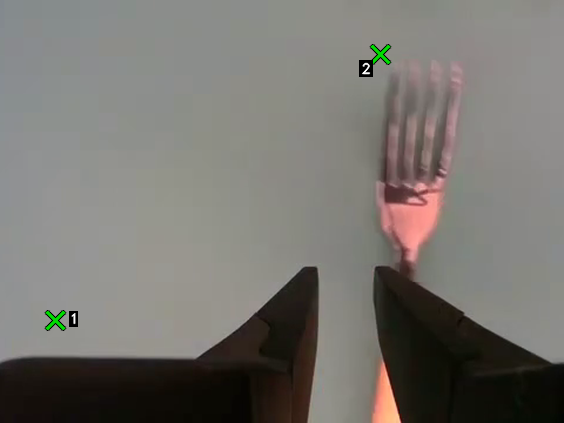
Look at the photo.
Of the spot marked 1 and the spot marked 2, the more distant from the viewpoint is the spot marked 1.
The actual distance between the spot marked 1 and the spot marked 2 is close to one hundred eighty-four millimetres.
